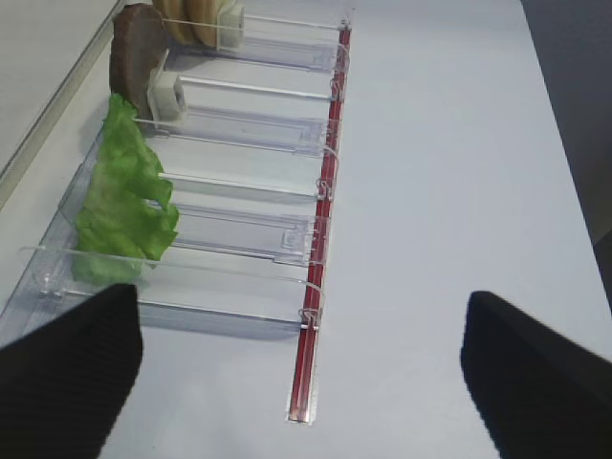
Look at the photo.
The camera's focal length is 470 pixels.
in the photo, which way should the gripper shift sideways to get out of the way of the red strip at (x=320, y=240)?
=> left
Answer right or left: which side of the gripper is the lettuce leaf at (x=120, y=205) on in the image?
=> left
